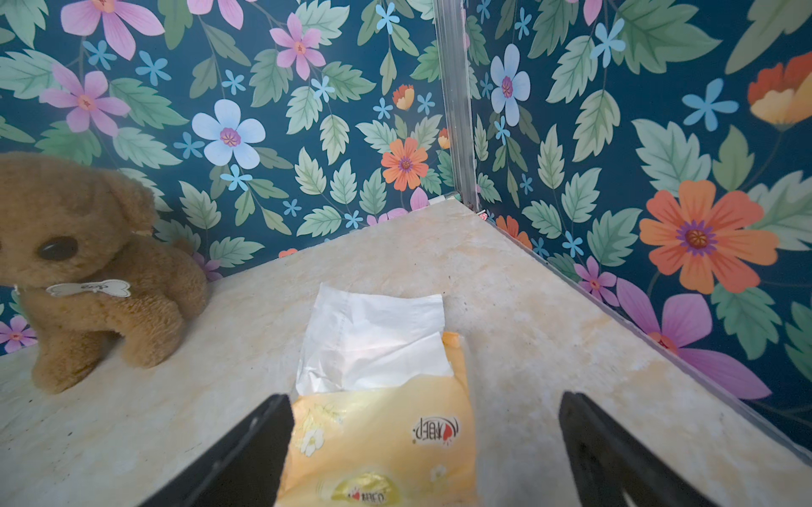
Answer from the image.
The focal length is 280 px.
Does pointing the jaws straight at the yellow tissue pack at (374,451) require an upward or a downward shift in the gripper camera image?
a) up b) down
b) down
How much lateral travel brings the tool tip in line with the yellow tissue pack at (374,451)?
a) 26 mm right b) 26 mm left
b) 26 mm left
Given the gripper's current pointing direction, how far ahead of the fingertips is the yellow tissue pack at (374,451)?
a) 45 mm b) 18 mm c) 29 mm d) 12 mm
c) 29 mm
